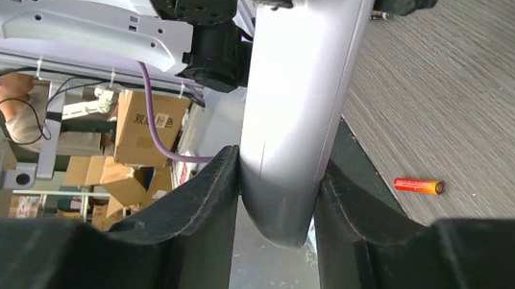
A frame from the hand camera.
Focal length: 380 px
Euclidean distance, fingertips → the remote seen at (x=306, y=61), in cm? 6.6
